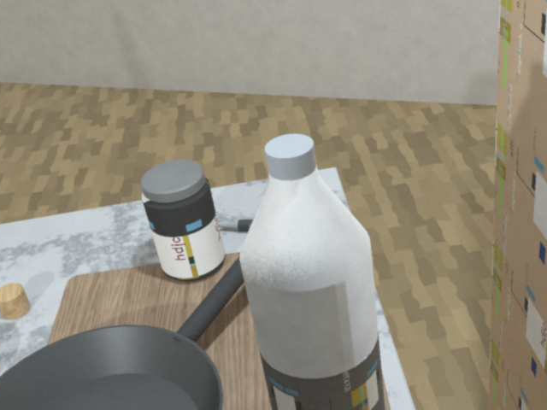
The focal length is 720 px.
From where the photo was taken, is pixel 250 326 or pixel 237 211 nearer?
pixel 250 326

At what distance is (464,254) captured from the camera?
2264 mm

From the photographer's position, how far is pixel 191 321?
2.359ft

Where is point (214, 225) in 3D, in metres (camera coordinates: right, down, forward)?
(-0.068, 0.024, 0.831)

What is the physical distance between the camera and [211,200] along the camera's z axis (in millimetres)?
822

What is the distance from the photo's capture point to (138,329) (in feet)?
2.391

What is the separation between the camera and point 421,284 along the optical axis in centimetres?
217.3

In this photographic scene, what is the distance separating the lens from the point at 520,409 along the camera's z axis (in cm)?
113.8

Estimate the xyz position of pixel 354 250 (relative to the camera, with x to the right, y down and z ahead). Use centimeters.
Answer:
(5.1, 2.9, 45.8)

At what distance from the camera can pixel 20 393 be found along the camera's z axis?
70.5cm

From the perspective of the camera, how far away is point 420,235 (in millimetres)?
2378

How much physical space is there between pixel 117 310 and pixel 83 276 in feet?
0.298

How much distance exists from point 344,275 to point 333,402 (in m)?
0.107

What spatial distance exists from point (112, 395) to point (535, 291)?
58.1 cm

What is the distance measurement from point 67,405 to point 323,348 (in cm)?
34.6

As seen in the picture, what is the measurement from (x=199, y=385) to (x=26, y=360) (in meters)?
0.175

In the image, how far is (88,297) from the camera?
85.4cm

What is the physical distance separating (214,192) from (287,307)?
0.568 metres

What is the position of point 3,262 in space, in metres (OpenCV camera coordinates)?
(-0.347, 0.074, 0.942)
